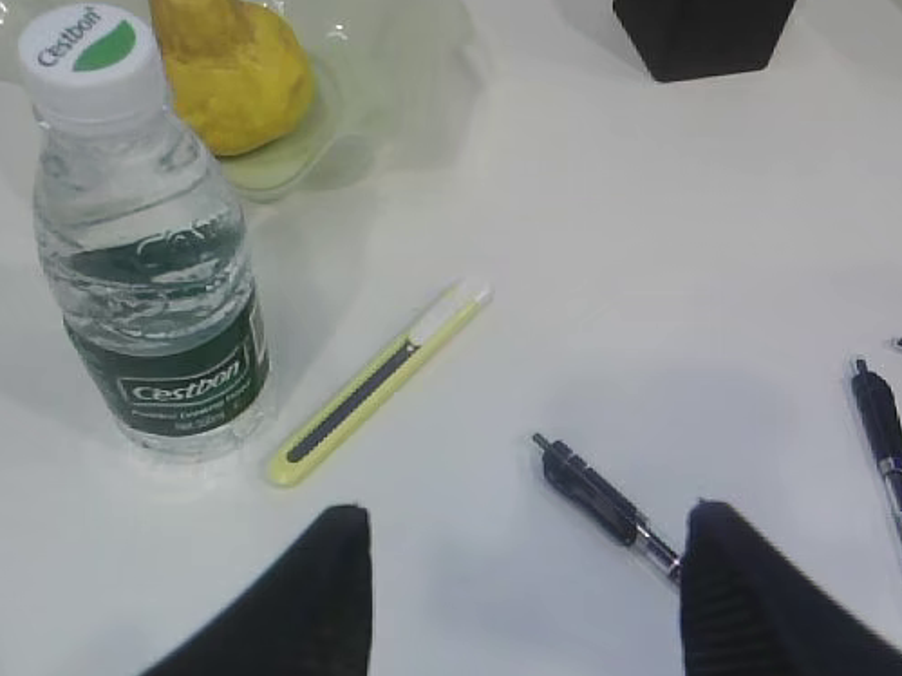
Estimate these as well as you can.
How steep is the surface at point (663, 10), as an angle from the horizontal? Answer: Approximately 89 degrees
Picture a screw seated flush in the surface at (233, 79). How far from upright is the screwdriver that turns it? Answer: Approximately 55 degrees
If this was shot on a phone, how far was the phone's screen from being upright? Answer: Approximately 56 degrees
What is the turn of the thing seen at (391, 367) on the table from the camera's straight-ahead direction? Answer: Approximately 34 degrees
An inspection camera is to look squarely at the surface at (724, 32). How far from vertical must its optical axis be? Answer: Approximately 89 degrees
